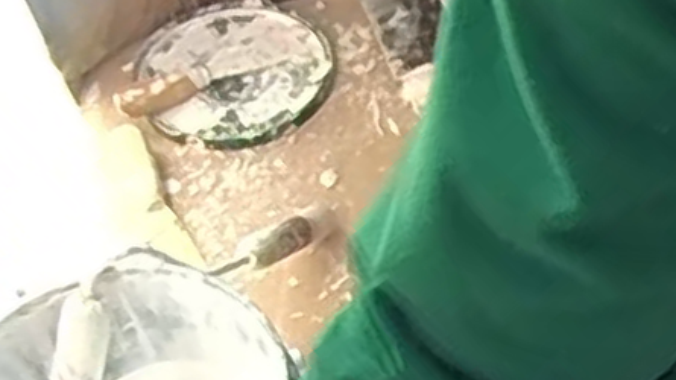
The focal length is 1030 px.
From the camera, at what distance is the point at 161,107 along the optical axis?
881 millimetres

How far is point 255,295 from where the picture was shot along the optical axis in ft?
2.540

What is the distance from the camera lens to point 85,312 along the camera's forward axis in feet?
1.734

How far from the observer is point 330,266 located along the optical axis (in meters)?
0.784

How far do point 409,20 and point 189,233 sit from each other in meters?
0.294

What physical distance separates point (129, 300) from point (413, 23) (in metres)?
0.476

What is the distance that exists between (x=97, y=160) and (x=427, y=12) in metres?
0.323

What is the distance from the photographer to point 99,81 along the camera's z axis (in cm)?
93.2

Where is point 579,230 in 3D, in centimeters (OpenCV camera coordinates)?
(5.8, 1.0, 24.3)

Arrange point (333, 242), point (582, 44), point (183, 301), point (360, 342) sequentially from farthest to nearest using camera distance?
point (333, 242)
point (183, 301)
point (360, 342)
point (582, 44)

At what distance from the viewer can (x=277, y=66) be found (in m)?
0.924

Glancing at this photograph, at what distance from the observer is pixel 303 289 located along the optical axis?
77.2cm

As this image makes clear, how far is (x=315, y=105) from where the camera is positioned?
903 mm

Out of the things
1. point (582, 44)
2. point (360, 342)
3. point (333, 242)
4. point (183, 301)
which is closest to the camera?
point (582, 44)

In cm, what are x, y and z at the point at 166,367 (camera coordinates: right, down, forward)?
(-9.9, 10.3, 61.0)

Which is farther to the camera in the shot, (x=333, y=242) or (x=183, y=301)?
(x=333, y=242)

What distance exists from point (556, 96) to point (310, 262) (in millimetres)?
564

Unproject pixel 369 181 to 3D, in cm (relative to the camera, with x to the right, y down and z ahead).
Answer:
(2.6, -0.6, 82.9)

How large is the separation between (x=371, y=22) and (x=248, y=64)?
0.118 metres

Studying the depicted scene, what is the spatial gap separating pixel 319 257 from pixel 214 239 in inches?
3.37

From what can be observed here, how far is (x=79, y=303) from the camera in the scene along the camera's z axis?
532mm
